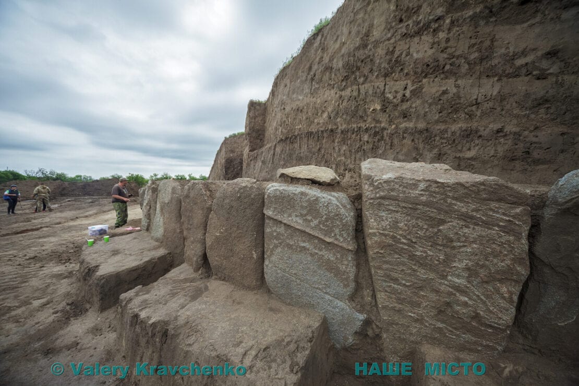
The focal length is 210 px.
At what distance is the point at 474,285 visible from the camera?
107 cm

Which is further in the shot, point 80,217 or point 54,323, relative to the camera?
point 80,217

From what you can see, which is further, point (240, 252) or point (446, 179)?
point (240, 252)

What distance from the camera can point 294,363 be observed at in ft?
3.57

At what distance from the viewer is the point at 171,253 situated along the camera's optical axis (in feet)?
8.18

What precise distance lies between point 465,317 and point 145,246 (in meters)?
3.22

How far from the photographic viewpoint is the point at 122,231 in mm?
4449

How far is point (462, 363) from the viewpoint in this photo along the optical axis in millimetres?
1086

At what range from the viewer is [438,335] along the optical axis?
1166 mm

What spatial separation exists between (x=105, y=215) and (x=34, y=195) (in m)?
4.39

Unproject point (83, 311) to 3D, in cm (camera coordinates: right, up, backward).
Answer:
(-209, -120, -216)

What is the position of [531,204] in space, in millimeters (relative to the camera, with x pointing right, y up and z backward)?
(1212, -56, -1064)

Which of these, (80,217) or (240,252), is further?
(80,217)

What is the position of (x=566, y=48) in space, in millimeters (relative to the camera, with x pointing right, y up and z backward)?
(2011, 1050, -1543)

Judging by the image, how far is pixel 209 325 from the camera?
132 cm

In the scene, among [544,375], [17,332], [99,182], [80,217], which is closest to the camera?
[544,375]

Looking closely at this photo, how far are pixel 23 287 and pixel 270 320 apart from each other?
11.2 ft

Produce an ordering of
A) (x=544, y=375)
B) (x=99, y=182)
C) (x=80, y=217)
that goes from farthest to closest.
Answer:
1. (x=99, y=182)
2. (x=80, y=217)
3. (x=544, y=375)

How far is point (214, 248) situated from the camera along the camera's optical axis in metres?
1.82

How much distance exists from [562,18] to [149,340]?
367cm

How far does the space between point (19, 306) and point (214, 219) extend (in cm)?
247

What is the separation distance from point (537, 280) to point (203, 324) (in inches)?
73.1

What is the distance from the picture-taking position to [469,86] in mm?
1824
